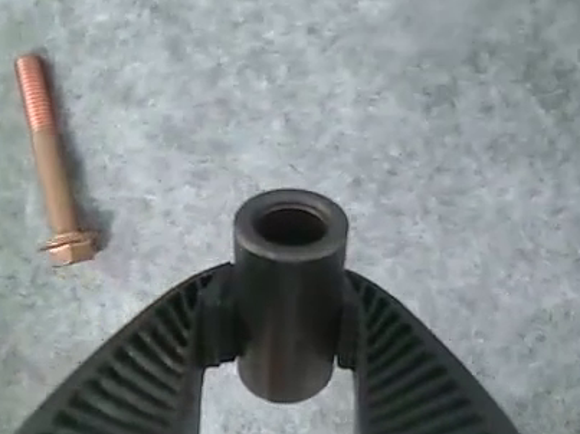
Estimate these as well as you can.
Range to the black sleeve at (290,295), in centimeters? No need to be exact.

11

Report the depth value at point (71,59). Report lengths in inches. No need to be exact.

9

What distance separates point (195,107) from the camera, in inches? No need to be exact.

9

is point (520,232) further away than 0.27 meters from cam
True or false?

False

